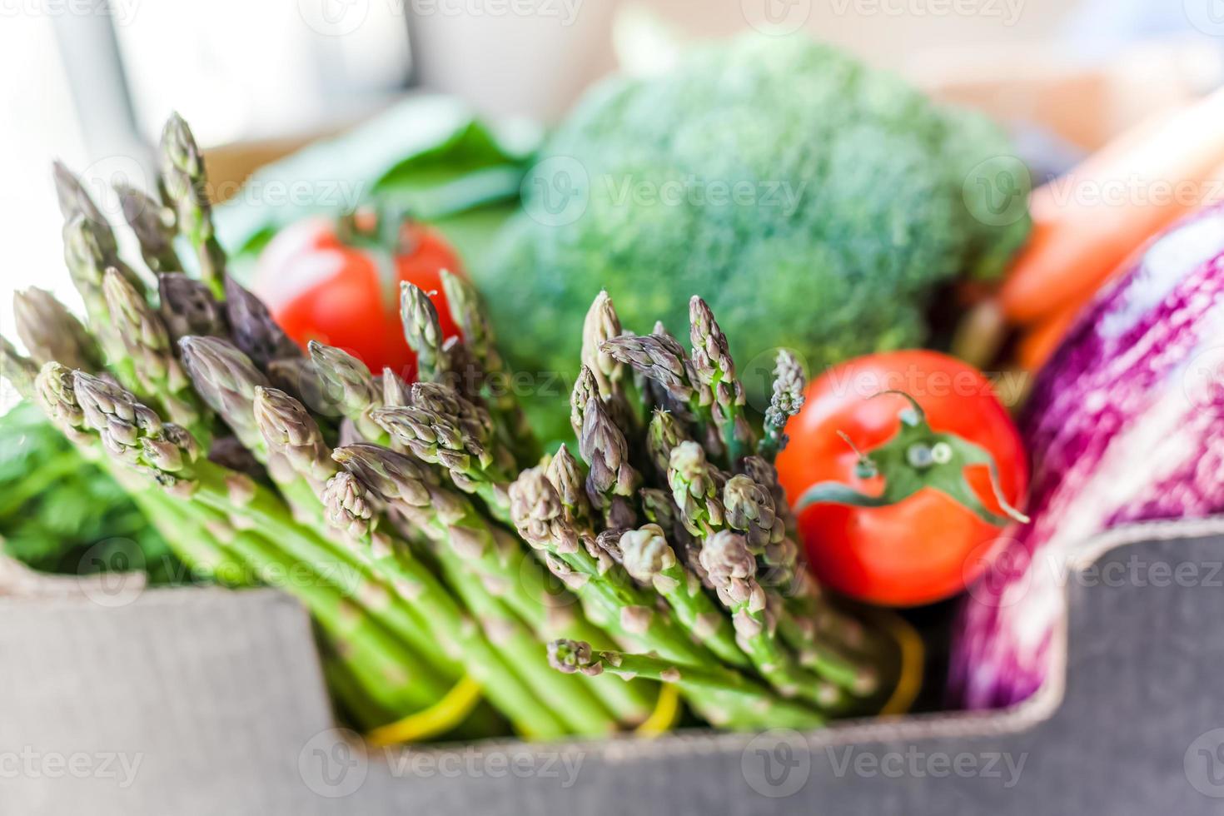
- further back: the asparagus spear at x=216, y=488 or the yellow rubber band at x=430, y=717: The yellow rubber band
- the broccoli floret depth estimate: 33.5 cm
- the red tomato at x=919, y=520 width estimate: 6.7 cm
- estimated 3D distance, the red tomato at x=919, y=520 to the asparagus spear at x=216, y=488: 17.5 cm
